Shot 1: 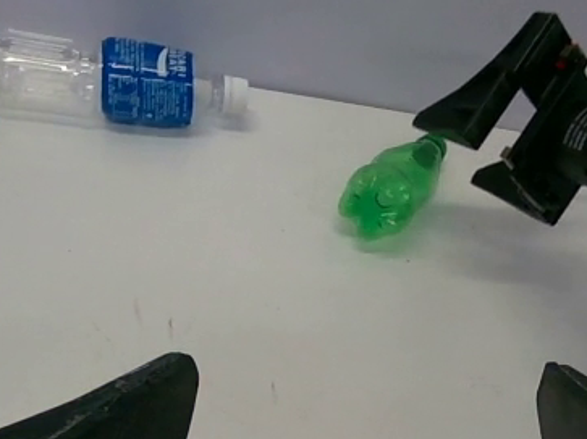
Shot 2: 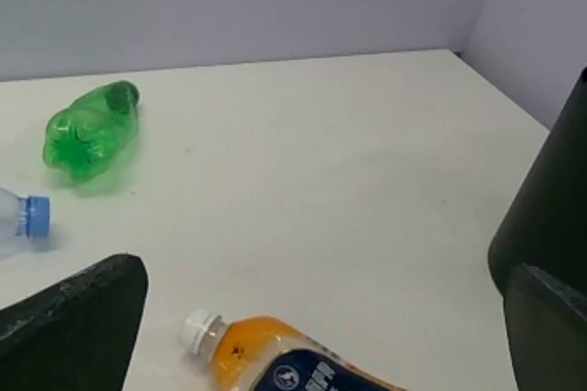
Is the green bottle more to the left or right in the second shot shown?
left
